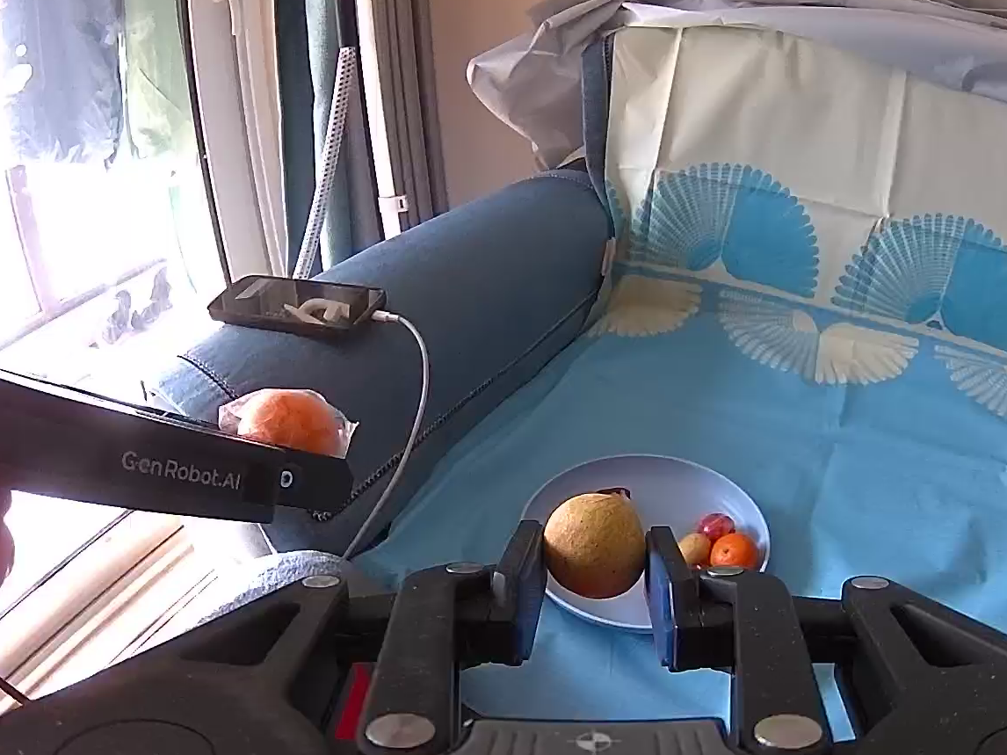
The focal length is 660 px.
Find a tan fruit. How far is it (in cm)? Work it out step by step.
Pixel: (594, 540)
Edge pixels: (594, 493), (594, 597)
Size in the image = 597 − 493 = 104 px
True size ≈ 2.1 cm
Depth = focal length × true size / size in the image = 660 × 2.1 / 104 = 13.3 cm
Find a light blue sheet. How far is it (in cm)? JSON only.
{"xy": [955, 477], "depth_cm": 58.1}
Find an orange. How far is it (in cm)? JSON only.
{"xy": [731, 548], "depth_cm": 47.9}
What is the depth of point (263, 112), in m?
1.064
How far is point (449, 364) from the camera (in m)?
0.614
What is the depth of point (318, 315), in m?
0.518
